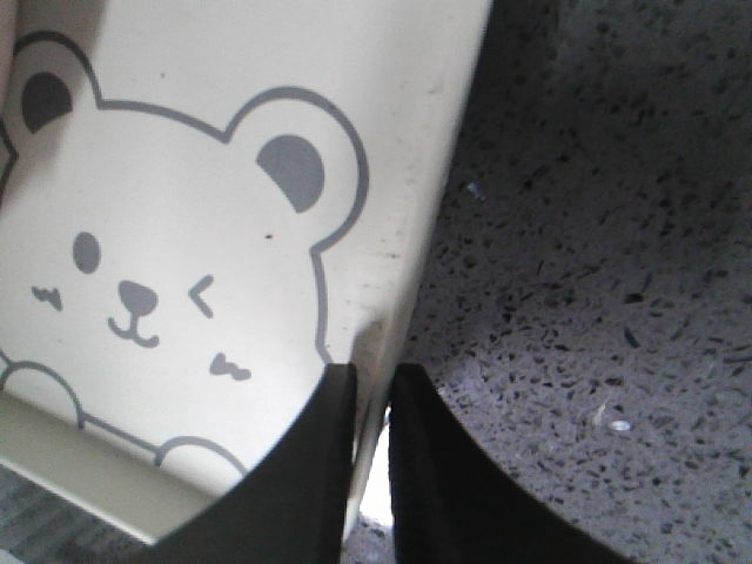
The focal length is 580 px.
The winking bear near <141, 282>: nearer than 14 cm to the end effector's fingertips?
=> yep
